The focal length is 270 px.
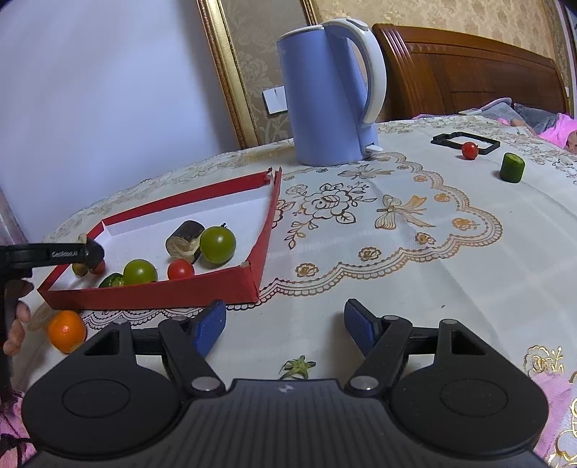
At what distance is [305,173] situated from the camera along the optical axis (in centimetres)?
39.6

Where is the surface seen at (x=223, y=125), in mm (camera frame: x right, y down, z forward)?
(-230, -424, 923)

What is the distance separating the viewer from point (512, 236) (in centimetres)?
17.0

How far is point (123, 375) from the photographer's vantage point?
53 millimetres

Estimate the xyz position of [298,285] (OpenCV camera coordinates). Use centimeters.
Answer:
(1.0, 3.4, 19.9)

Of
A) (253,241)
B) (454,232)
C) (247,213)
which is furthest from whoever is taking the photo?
(247,213)

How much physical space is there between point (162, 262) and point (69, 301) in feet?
0.417

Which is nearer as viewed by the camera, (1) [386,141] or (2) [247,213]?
(2) [247,213]

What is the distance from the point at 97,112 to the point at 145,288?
1013 mm

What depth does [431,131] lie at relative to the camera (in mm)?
466

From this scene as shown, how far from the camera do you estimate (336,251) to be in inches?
8.72

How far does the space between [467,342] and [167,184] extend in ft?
2.022

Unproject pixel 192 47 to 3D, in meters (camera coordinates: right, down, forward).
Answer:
(-0.338, -0.698, 0.757)

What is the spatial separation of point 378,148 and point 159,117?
837 mm

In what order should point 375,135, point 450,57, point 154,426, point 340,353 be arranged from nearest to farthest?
1. point 154,426
2. point 340,353
3. point 375,135
4. point 450,57

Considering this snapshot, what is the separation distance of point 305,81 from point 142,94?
2.567 ft

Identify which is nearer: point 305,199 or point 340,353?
point 340,353

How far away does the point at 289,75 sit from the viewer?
365mm

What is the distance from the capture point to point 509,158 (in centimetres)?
23.3

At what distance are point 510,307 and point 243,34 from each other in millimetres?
979

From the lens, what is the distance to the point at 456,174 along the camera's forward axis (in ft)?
0.937

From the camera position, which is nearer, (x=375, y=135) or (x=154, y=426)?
(x=154, y=426)

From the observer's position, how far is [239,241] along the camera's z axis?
27.2 cm
